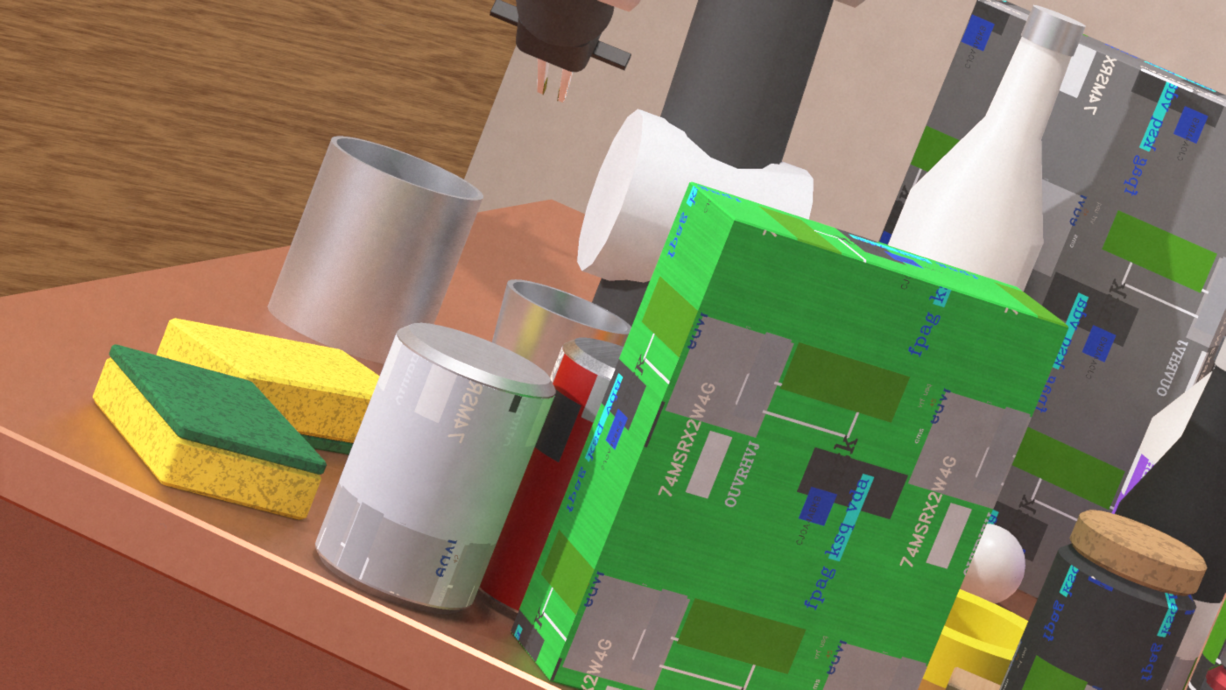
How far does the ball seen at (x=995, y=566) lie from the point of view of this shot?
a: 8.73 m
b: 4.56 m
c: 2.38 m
c
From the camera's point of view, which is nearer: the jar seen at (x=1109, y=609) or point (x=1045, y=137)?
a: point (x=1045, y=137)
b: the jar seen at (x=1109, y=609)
b
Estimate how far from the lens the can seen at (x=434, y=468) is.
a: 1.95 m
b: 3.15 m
a
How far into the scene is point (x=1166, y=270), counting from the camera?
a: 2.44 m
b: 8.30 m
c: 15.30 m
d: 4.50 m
a
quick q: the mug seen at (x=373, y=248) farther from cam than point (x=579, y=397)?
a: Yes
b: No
a
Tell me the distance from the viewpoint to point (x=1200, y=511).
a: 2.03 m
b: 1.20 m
a
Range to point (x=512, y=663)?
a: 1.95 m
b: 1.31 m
a
